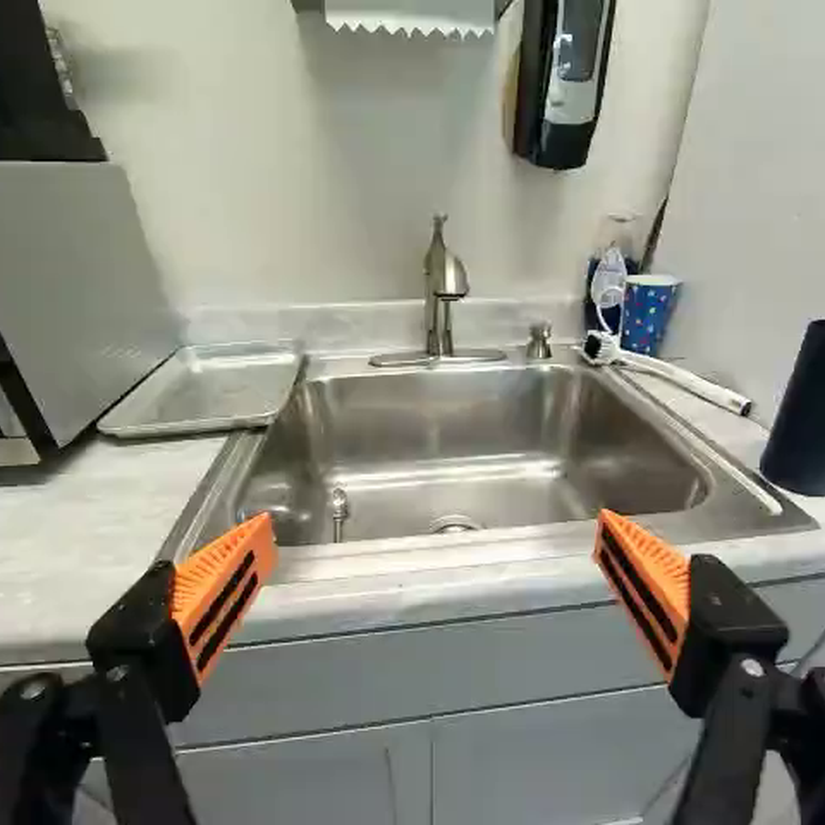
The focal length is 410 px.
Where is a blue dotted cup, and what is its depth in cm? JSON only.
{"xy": [650, 299], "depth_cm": 69.4}
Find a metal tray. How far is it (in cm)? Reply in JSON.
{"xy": [215, 387], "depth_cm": 69.6}
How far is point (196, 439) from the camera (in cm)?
54.1
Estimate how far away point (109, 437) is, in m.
0.545
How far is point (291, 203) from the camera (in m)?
0.717
